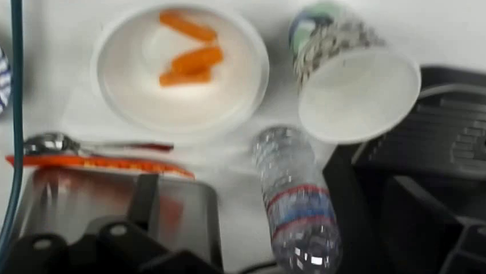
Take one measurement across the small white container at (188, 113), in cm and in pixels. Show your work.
Actual size ≈ 15.5 cm
Edge pixels: (91, 63), (268, 79)
Size in pixels = √((268 - 91)² + (79 - 63)²) = 178 px
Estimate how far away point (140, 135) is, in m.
0.469
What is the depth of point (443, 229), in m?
0.125
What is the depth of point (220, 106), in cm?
41.7
